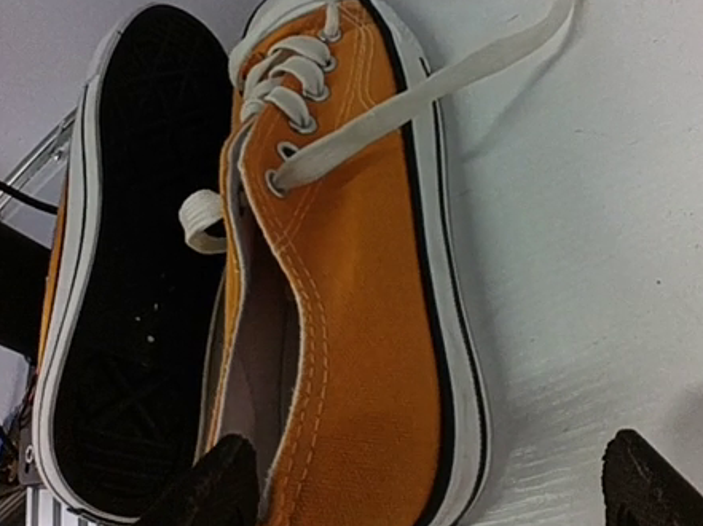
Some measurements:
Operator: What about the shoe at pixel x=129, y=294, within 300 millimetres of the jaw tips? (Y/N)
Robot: Y
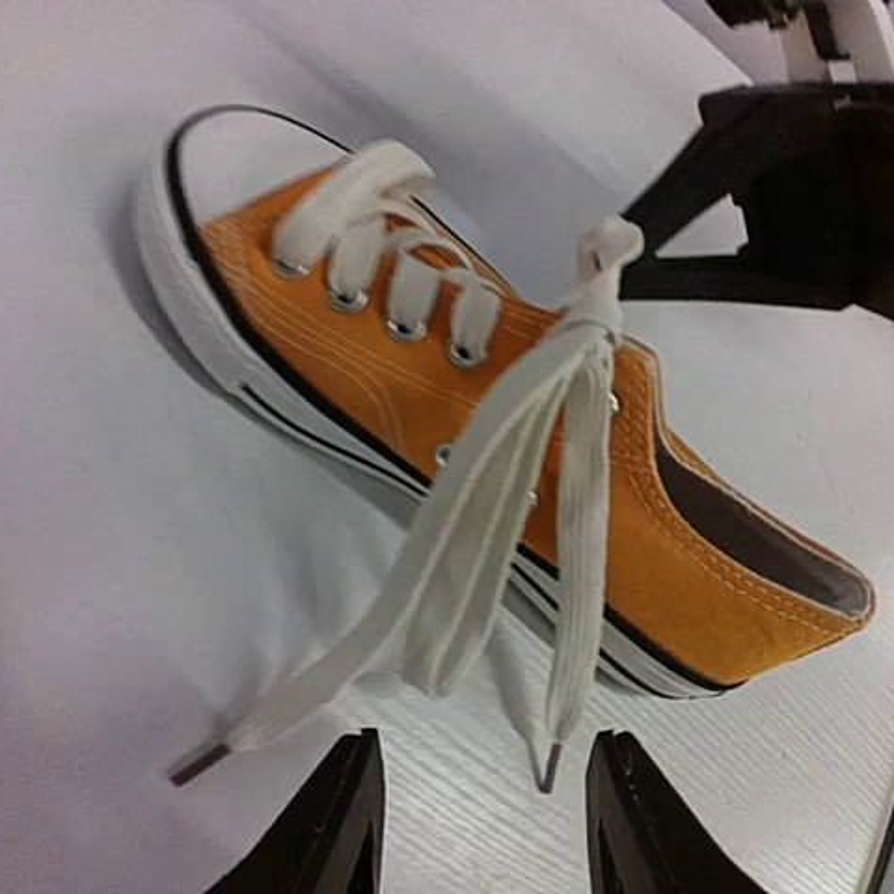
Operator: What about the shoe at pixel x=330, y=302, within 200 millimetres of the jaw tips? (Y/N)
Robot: Y
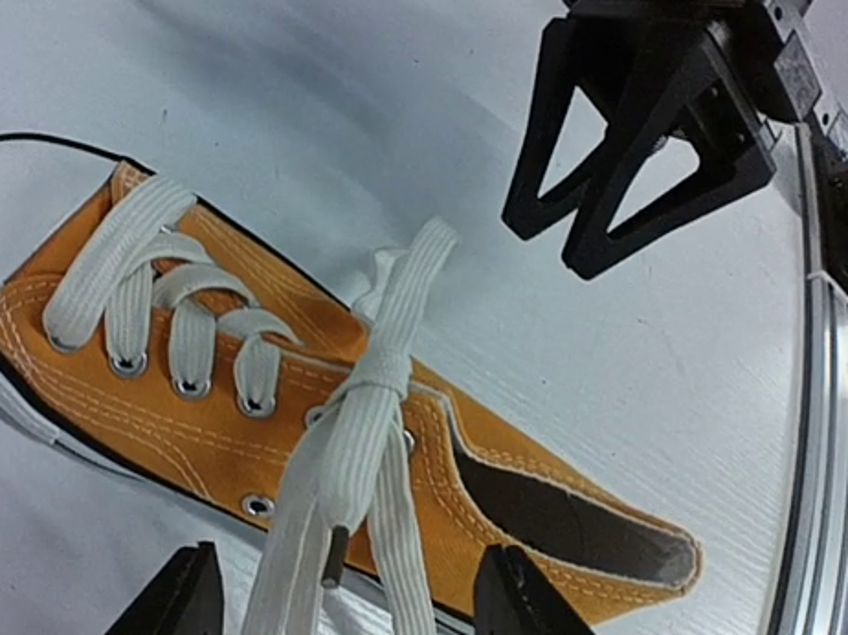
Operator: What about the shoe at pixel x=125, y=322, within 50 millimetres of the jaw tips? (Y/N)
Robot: N
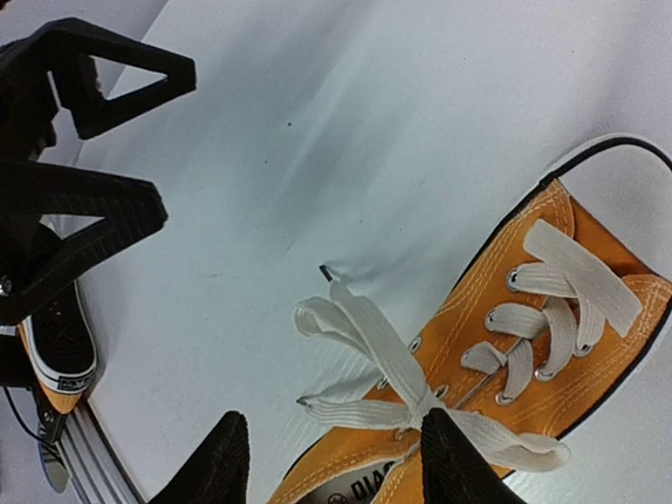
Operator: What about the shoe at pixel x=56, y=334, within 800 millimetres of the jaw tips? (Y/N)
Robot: Y
